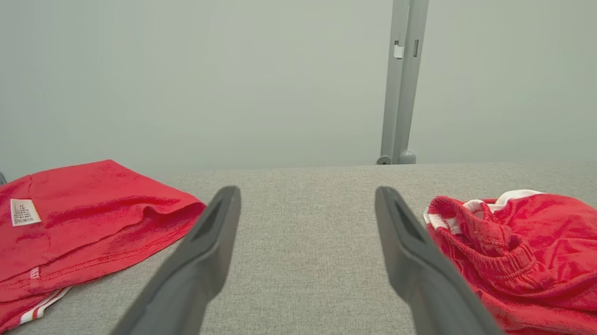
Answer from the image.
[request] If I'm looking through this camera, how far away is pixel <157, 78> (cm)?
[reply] about 73.5cm
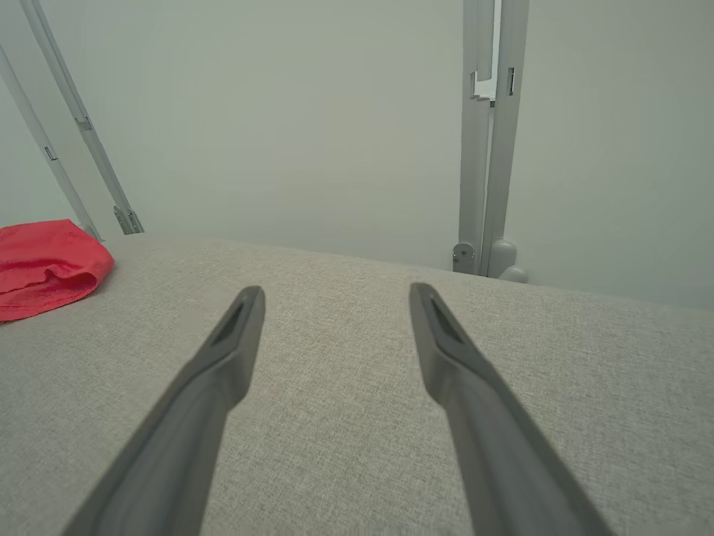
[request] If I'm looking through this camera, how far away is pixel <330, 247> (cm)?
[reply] about 79.0cm
